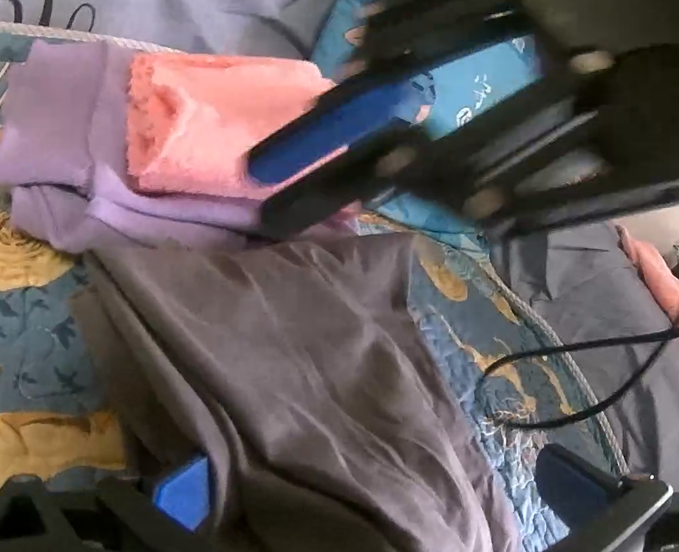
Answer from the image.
estimated depth of the surface at column 4, row 320:
18.5 cm.
estimated depth of the surface at column 478, row 310:
54.3 cm.
estimated depth of the folded purple garment at column 74, row 167:
21.5 cm.
estimated depth of the surface at column 31, row 275:
21.1 cm.
estimated depth of the surface at column 604, row 20:
10.9 cm.
estimated depth of the surface at column 45, row 56:
25.1 cm.
larger camera distance the surface at column 591, row 152 or the surface at column 207, row 97:
The surface at column 207, row 97.
distance between the surface at column 207, row 97 and the folded purple garment at column 74, row 167:
8.9 cm.
